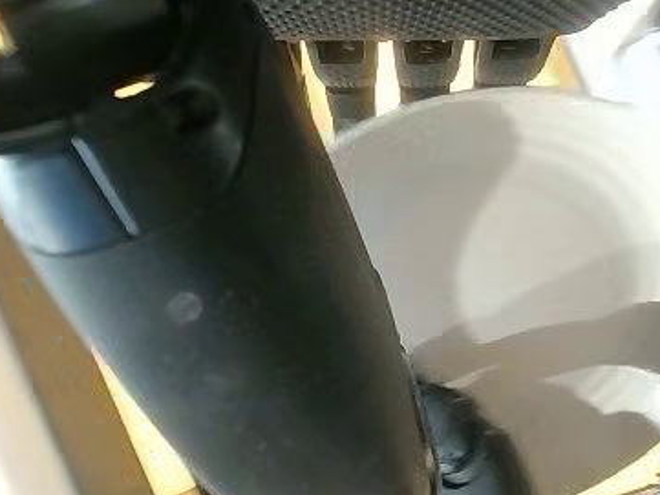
Input: In terms of distance to the camera, which is greater: the surface at (291, 373) or the surface at (516, 214)?
Output: The surface at (516, 214).
